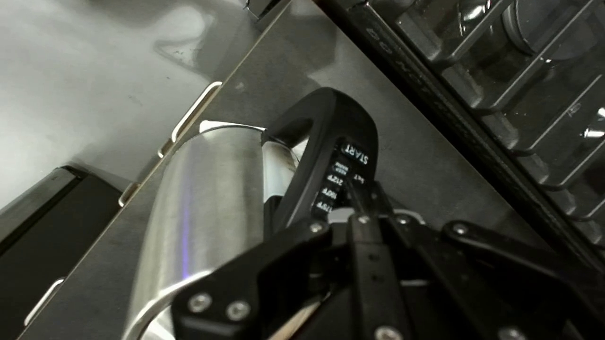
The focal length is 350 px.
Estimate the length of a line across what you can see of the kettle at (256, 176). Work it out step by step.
Actual size ≈ 16.0 cm
Edges: (137, 270), (354, 100)
Size in pixels = sqrt((354 - 137)^2 + (270 - 100)^2) = 276 px
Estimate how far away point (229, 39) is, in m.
1.151
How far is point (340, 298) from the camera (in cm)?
9.1
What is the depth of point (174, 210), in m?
0.221
